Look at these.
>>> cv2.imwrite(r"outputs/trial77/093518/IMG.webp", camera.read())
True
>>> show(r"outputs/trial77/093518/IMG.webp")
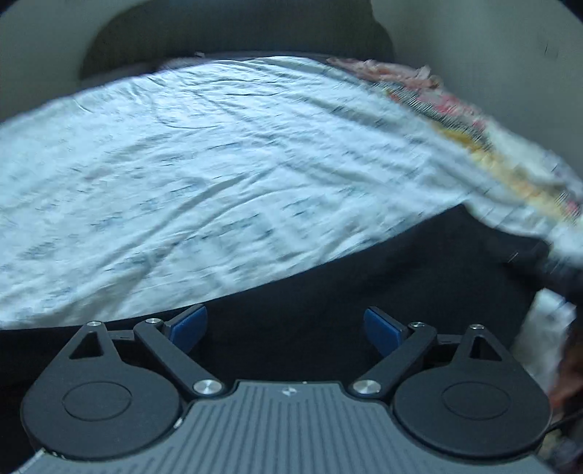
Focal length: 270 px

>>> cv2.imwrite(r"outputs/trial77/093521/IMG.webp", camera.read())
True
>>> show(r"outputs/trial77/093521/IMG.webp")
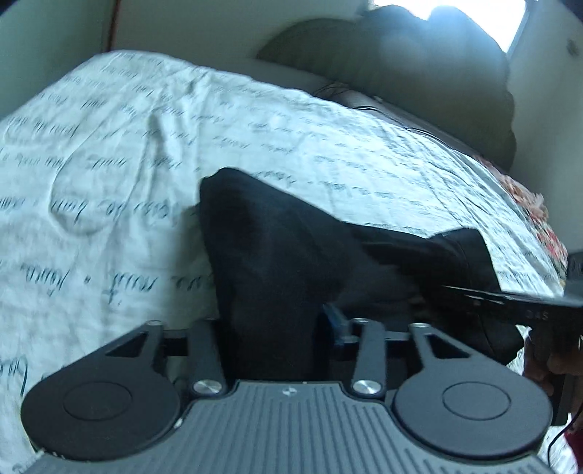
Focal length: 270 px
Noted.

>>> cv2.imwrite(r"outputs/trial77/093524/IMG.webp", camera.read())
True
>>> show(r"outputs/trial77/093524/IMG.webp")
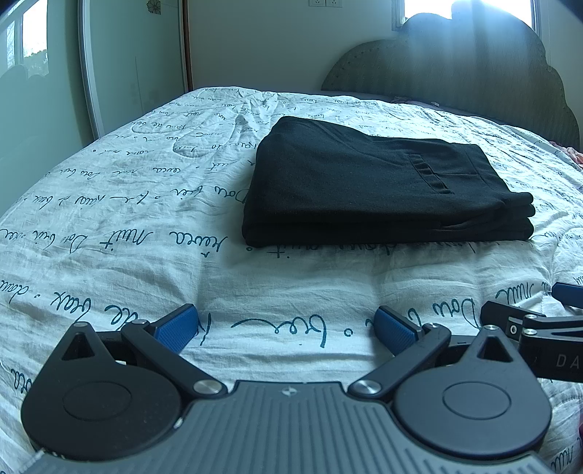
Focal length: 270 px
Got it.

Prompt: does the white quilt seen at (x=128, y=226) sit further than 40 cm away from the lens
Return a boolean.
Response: false

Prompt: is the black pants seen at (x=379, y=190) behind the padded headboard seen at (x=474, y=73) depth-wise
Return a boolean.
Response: false

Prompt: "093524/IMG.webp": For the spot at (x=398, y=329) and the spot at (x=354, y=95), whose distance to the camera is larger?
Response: the spot at (x=354, y=95)

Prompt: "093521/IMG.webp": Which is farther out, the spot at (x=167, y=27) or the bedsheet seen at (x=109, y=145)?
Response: the spot at (x=167, y=27)

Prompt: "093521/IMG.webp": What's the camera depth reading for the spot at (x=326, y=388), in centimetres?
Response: ~6.1 cm

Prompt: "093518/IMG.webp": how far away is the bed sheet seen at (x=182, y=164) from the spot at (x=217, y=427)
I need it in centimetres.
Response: ~26.9 cm

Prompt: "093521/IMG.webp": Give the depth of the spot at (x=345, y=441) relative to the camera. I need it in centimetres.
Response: ~4.4 cm

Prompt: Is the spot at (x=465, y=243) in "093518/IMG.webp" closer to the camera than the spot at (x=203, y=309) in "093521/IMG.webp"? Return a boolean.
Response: false

